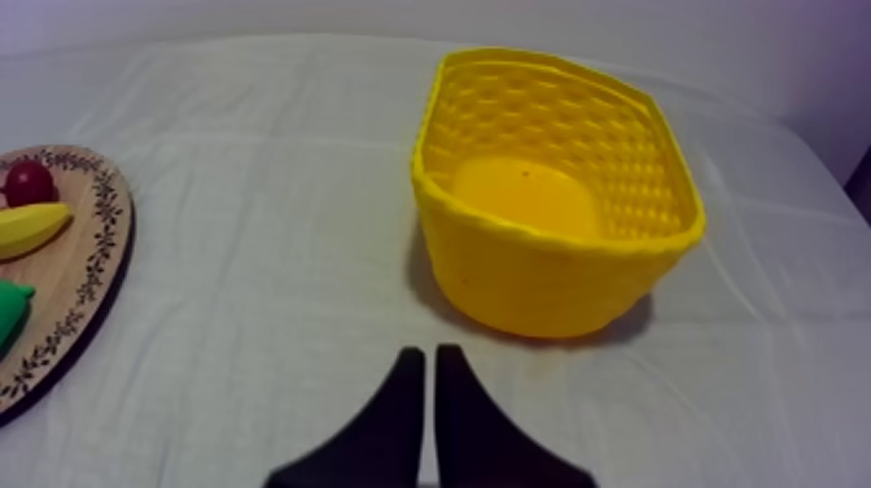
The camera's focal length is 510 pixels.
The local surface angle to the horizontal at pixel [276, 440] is 0°.
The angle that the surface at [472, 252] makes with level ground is 80°.
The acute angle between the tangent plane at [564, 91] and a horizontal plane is 86°.
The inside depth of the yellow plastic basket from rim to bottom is 10.0 centimetres.
